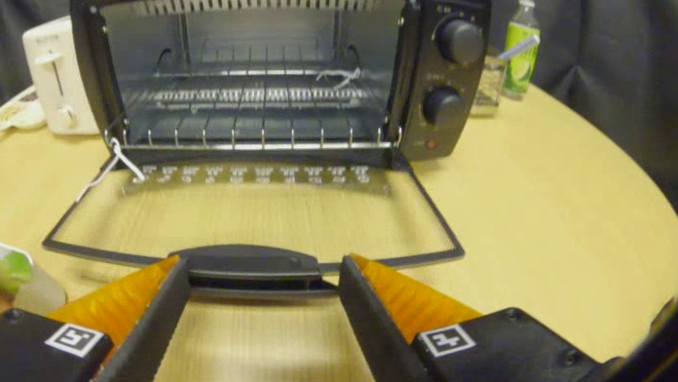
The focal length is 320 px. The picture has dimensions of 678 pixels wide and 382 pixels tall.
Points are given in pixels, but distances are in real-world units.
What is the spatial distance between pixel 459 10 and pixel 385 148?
0.138 meters

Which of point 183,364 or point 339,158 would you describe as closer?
point 183,364

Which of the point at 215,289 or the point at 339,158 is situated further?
the point at 339,158

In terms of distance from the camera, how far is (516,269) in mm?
199

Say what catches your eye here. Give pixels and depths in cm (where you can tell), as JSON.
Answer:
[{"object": "wire rack", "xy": [250, 96]}, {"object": "green bottle", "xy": [521, 47]}, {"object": "door handle", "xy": [252, 266]}, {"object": "toaster oven", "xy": [280, 67]}, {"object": "round wooden table", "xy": [562, 223]}, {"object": "white pop-up toaster", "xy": [57, 74], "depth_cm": 21.2}]

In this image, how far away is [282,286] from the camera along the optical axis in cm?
15.7

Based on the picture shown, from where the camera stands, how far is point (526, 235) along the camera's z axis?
22.5 centimetres

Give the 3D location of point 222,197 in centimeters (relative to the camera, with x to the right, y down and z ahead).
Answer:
(-8.6, 0.7, 22.7)

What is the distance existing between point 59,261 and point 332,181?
0.218 m

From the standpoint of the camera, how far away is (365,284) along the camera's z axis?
12.9cm

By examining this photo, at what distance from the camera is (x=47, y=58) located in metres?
0.191

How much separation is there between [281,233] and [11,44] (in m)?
0.892

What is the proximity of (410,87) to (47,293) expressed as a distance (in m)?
0.283

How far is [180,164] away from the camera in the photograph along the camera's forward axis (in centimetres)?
24.7

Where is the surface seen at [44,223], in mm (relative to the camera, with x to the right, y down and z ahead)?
(-223, 41, 170)

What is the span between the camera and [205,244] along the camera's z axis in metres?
0.188

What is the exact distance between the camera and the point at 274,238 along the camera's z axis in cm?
20.1

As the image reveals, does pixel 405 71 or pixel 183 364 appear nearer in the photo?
pixel 183 364
